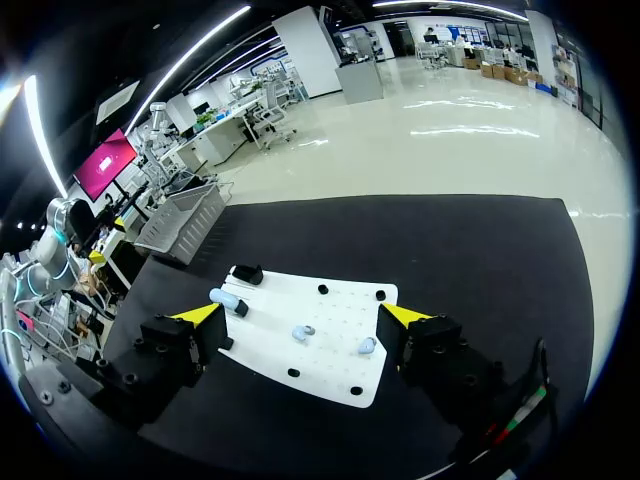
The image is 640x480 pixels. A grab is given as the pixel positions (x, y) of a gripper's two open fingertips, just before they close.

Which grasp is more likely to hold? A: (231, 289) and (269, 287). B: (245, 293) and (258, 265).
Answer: B

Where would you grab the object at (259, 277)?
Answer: [[233, 282], [271, 280]]

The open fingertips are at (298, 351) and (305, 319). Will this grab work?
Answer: Yes

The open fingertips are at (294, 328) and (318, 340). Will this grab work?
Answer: Yes

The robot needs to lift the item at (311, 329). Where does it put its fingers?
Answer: [[299, 355], [316, 315]]

